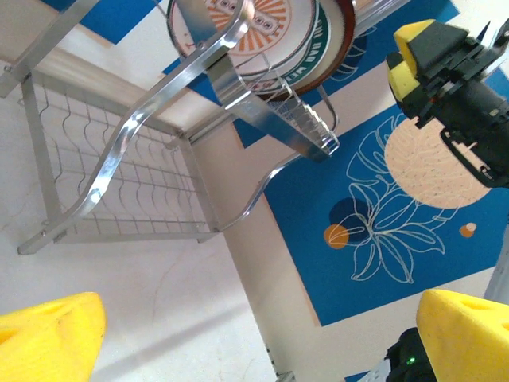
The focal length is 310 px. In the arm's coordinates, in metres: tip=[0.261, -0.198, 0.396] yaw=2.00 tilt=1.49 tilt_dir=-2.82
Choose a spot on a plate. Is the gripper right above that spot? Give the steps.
Plate: pixel (281, 28)
Spot straight below the gripper: left of the image
Error right in the image ≈ -0.012 m, ignoring height (the point only appears right of the landing spot because of the viewpoint)
Error up in the image ≈ 0.362 m
Image right, in the arm's axes = (cos(yaw), sin(yaw)) = (cos(2.00), sin(2.00)) = (-0.416, 0.909)
Image up, in the arm's axes = (-sin(yaw), cos(yaw)) = (-0.909, -0.416)
Move = error right × image right + error up × image up = -0.012 × (-0.416, 0.909) + 0.362 × (-0.909, -0.416) = (-0.324, -0.161) m
Target = tip + move = (0.261, -0.198) + (-0.324, -0.161) = (-0.063, -0.359) m
Length of the move = √((-0.324)² + (-0.161)²) = 0.362 m
Lined up (within 0.02 m)? 0.362 ≥ 0.02, so no
